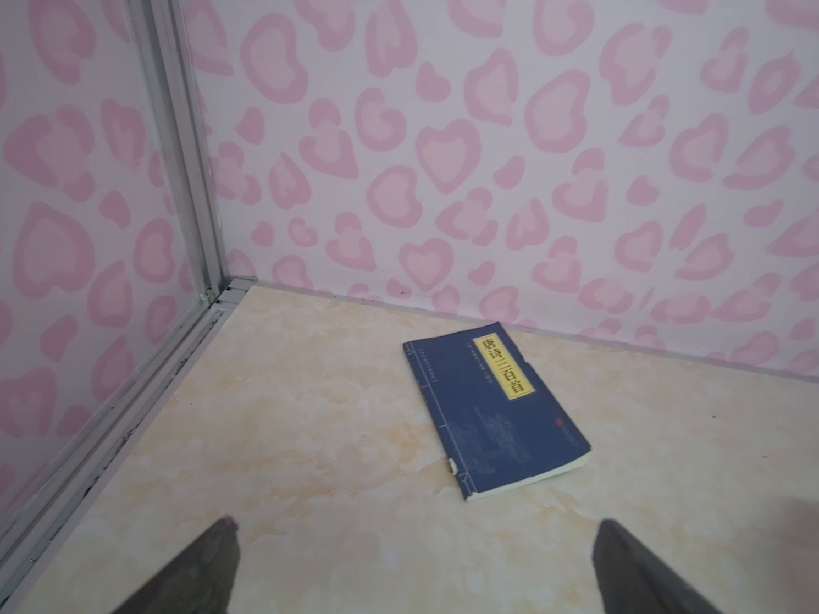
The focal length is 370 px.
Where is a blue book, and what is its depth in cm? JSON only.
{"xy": [512, 441], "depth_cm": 35.6}
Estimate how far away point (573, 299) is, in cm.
51.4
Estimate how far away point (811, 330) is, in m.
0.51
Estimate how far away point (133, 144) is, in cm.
37.3
